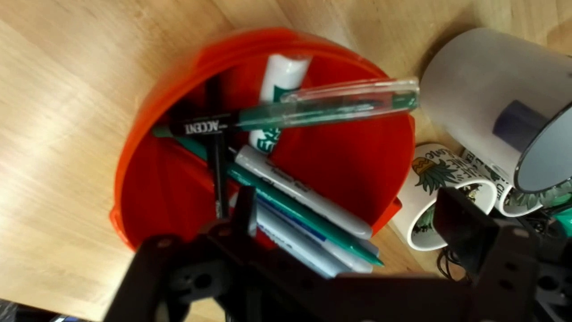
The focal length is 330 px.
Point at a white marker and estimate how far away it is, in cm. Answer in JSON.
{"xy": [251, 159], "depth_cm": 17.0}
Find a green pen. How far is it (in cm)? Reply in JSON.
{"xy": [340, 237], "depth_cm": 16.7}
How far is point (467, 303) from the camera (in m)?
0.075
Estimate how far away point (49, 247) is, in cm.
23.5
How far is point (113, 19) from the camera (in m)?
0.161
